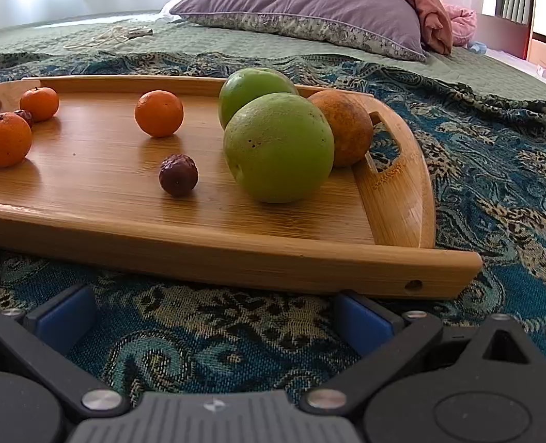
camera to pixel (54, 220) distance pls
Answer in metres.
0.143 metres.
Please report the distance between the lens and pixel (203, 102). Answer in metres.
0.335 metres.
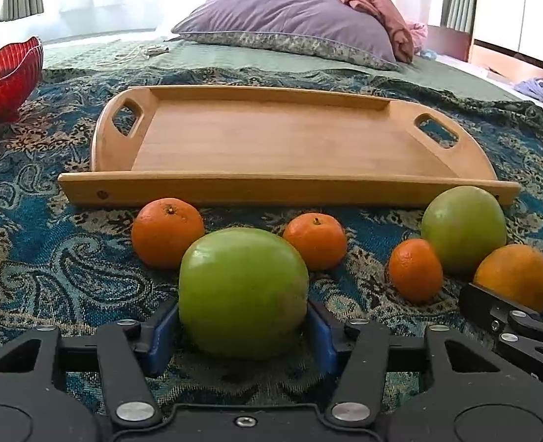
camera to pixel (372, 212) distance pls
Answer in metres.
0.261 metres.
Please report the distance between the lens and pixel (523, 0). Answer in metres.
1.053 metres.
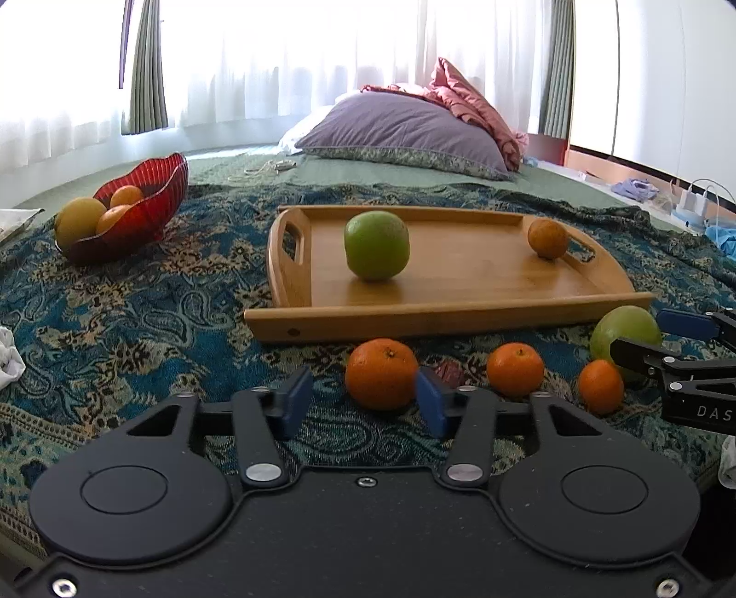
camera to pixel (257, 432) distance pls
Answer in metres.
0.075 metres.
Please report the distance between the lens and pixel (490, 121). Answer in metres.
1.026 metres.
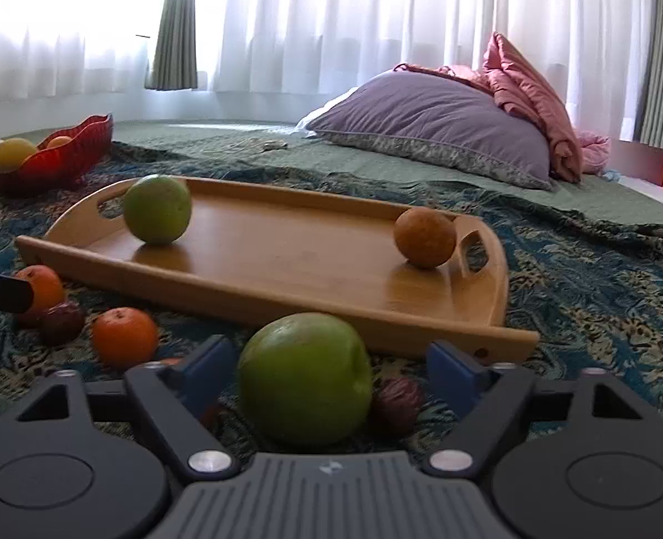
camera to pixel (502, 63) distance pls
Answer in metres.
1.075 metres.
Please report the distance between the lens and pixel (348, 132). Answer in metres.
1.072 metres.
